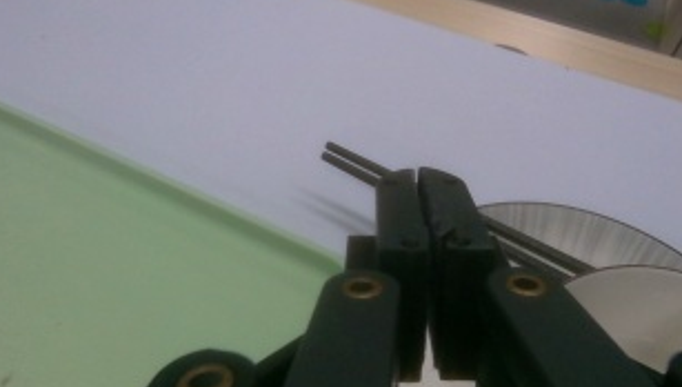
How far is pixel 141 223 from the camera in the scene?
0.254 metres

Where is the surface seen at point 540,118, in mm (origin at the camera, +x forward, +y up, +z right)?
(311, 49, 133)

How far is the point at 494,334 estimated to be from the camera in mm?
66

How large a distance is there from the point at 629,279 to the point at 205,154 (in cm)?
22.4

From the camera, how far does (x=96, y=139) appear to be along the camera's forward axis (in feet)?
0.961

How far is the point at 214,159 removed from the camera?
28.4 cm

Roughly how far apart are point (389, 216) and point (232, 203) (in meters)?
0.188

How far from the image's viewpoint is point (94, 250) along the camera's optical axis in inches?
9.62

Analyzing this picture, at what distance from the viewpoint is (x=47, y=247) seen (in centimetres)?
24.5

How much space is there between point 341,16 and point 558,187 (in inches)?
8.51

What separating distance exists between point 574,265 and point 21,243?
25.8cm

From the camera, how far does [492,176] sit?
0.916ft

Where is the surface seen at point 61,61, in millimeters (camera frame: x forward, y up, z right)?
(340, 91, -192)

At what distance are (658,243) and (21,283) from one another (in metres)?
0.288

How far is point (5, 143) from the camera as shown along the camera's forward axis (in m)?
0.289

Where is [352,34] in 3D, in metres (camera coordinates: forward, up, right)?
(0.368, 0.122, 0.009)

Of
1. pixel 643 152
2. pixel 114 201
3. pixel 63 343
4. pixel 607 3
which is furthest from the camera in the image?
pixel 607 3

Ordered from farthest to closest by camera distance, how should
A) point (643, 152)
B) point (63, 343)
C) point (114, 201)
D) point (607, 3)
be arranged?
point (607, 3)
point (643, 152)
point (114, 201)
point (63, 343)

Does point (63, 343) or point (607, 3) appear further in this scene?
point (607, 3)

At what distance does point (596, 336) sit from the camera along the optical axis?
0.057 meters

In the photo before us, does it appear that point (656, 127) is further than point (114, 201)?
Yes

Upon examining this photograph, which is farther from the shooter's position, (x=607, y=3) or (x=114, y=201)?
(x=607, y=3)
